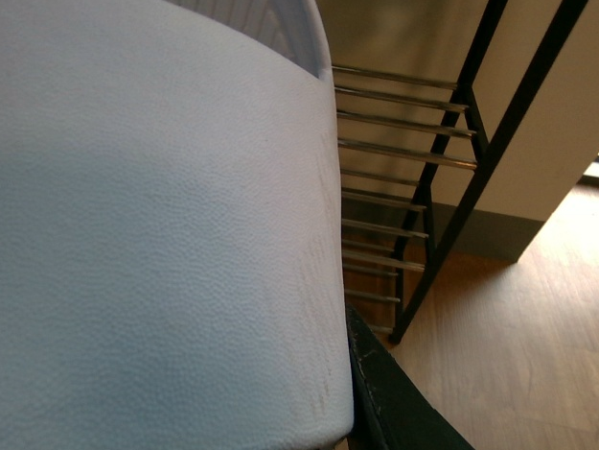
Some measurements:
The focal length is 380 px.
The spot at 227,211 appears at a camera distance of 0.061 m.
Of the two, the spot at 543,357 and the spot at 135,347, the farther is the spot at 543,357.
The distance separating the spot at 227,211 and the spot at 398,367 is roughly 0.044 m.
In the real scene, the spot at 543,357 and the spot at 584,344 are separated by 0.087 m, point to point.
The spot at 507,405 and the spot at 398,367 differ in depth, and the closer of them is the spot at 398,367.
Measured point to point, the spot at 499,361 and the spot at 507,405 are 0.071 m apart.
The spot at 499,361 has a depth from the camera of 0.615 m.
